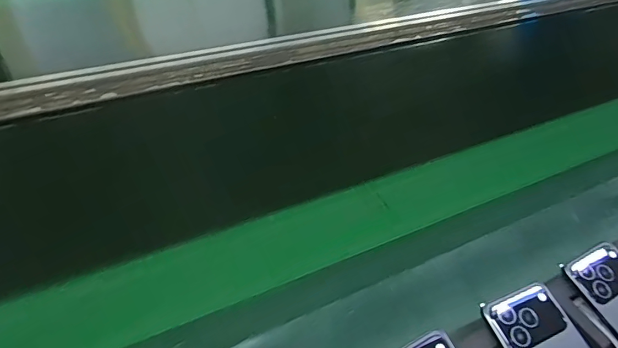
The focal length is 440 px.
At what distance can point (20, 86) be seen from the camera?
2.289 ft

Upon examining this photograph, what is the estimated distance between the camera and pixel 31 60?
221.0 centimetres

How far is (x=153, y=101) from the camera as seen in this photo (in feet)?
2.746

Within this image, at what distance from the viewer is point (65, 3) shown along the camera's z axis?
2.270 metres

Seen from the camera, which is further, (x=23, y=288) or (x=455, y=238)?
(x=23, y=288)

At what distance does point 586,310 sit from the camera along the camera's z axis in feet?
1.362

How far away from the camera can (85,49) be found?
7.812ft

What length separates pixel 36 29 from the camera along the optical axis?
221.5 cm

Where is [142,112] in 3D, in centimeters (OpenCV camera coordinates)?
(-30.6, -11.5, 83.3)

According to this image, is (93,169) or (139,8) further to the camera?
(139,8)

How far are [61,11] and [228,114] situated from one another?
6.217 feet

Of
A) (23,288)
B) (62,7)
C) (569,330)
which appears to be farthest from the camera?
(62,7)

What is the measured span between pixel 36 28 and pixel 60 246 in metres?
1.901

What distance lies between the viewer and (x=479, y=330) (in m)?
0.394

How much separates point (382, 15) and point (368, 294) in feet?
7.753

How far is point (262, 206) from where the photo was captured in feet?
3.112

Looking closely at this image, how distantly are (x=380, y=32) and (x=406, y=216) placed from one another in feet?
1.456

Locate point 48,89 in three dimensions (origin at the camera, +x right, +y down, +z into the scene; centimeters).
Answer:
(-39.4, -13.0, 69.1)

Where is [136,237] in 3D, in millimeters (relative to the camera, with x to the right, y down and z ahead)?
(-320, 117, 855)

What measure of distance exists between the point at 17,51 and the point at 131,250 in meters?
1.834

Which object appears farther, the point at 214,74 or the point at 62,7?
the point at 62,7

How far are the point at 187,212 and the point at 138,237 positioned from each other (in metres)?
0.100

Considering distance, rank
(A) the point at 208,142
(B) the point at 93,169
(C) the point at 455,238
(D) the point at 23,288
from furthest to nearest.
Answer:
1. (A) the point at 208,142
2. (B) the point at 93,169
3. (D) the point at 23,288
4. (C) the point at 455,238
